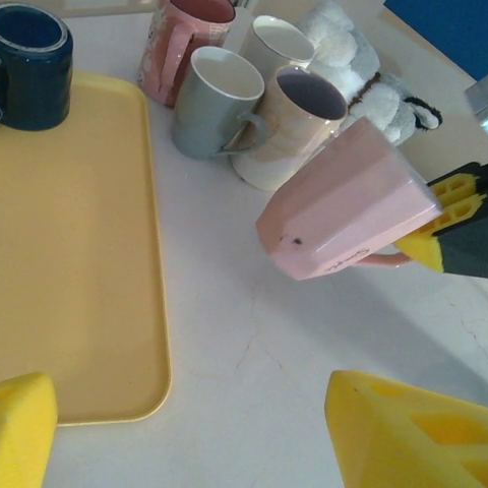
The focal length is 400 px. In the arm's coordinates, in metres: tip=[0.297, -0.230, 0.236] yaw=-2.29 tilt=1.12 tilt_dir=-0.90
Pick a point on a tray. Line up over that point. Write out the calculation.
Tray: at (11, 295)
Where the gripper would land: (80, 486)
Gap right in the picture ≈ -0.072 m
Gap up in the picture ≈ 0.126 m
Picture right, in the arm's axes = (cos(yaw), sin(yaw)) = (cos(-2.29), sin(-2.29)) = (-0.659, -0.752)
Picture up, in the arm's axes = (-sin(yaw), cos(yaw)) = (0.752, -0.659)
Move = gap right * picture right + gap up * picture up = -0.072 * (-0.659, -0.752) + 0.126 * (0.752, -0.659) = (0.142, -0.029) m
Target = tip + move = (0.297, -0.230) + (0.142, -0.029) = (0.439, -0.259) m
Distance to move = sqrt(0.142^2 + (-0.029)^2) = 0.145 m
Lined up to begin with (within 0.02 m)? 0.145 >= 0.02, so no
